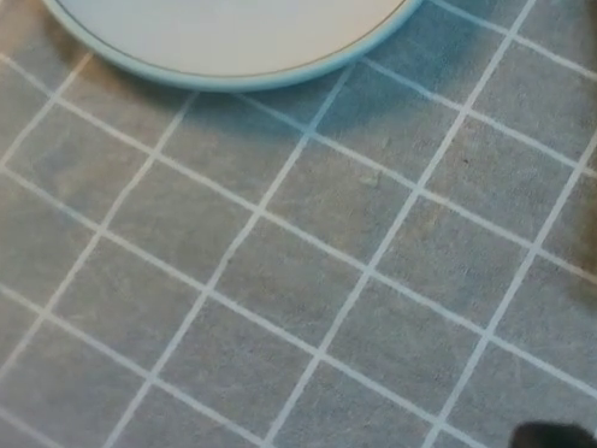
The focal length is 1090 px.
Is the spot at [561, 407] less than 710mm out from the lens?
Yes.
From this vantage point, how far off is the spot at [407, 364], in millimeters?
402mm.
Let me know the depth of the spot at [34, 255]. Answer in millimeters.
415mm.
Can you measure the spot at [409, 134] to the spot at [407, 364], in millimeters?
94mm.
